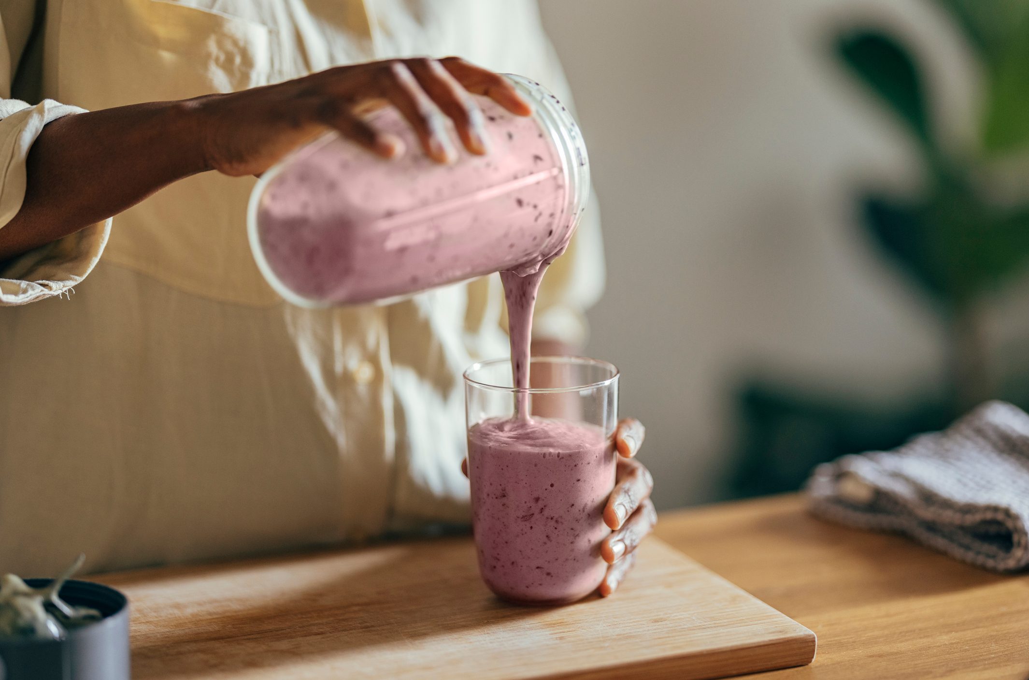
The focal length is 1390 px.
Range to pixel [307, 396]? Close to 78.5 cm.
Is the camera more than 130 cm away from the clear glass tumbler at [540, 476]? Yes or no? No
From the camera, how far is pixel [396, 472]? Roughly 81.0 cm from the viewpoint.
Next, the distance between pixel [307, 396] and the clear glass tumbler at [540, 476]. They're about 16.7 cm apart.
